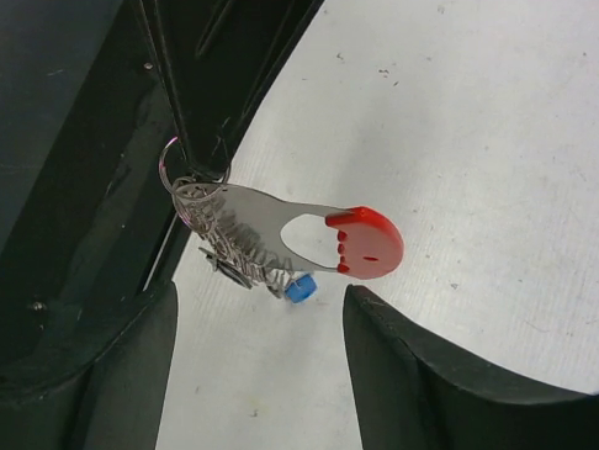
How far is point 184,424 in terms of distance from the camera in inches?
14.94

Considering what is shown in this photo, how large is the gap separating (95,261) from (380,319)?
36.1 centimetres

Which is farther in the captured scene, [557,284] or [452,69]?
[452,69]

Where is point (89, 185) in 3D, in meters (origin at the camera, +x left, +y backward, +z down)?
(0.192, -0.432, -0.036)

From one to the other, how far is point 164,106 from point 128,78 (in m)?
0.05

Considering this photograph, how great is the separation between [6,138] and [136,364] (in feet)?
1.43

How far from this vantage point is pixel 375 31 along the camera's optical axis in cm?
46.0

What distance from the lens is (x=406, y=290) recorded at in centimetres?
40.0

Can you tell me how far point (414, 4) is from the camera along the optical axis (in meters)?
0.47

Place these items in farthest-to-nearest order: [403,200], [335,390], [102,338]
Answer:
1. [403,200]
2. [335,390]
3. [102,338]

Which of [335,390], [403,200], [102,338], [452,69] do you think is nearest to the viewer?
[102,338]

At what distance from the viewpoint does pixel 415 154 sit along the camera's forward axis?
429 millimetres

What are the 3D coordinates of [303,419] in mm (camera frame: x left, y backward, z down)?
(-3, -378, 153)

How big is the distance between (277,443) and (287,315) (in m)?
0.10

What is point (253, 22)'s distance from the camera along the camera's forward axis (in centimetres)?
15.0

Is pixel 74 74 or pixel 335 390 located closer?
pixel 335 390

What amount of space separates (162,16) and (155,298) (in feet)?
0.27

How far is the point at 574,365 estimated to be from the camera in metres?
0.38

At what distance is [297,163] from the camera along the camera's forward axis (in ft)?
1.41

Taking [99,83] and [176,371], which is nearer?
[176,371]

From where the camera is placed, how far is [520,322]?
1.283 feet

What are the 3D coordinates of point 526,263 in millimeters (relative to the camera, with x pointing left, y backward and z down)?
(-184, -402, 31)

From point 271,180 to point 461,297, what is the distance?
185mm
